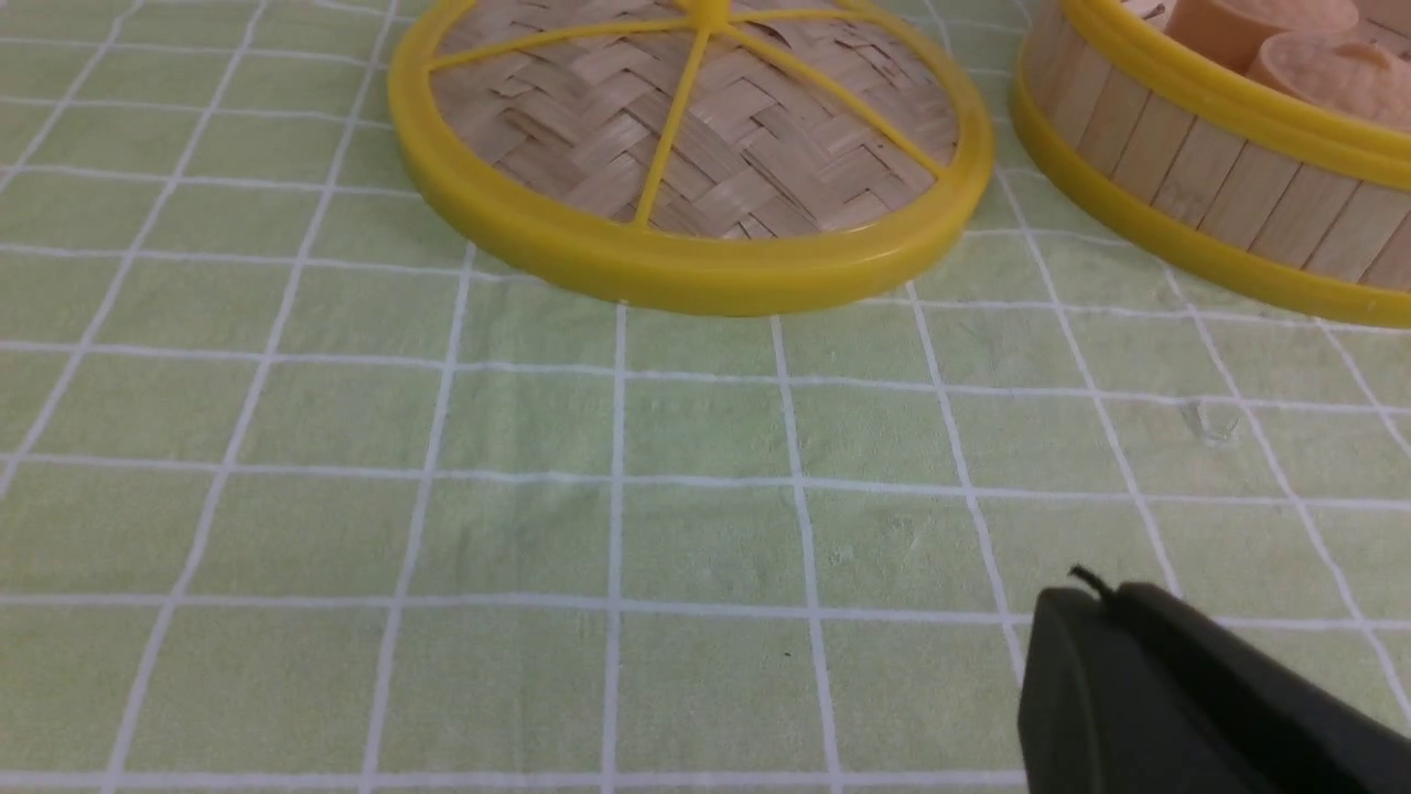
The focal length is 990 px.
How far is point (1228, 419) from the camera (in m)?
0.30
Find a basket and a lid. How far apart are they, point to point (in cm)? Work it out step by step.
Basket: pixel (1241, 180), depth ≈ 32.8 cm
Lid: pixel (810, 128), depth ≈ 33.0 cm
Gap in the image plane ≈ 14.2 cm
Depth gap = 33.0 - 32.8 = 0.2 cm
Distance = √(gap in the image plane² + depth gap²) = √(14.2² + 0.2²) = 14.2 cm
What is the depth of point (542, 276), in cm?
30.4
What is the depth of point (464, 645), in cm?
21.8
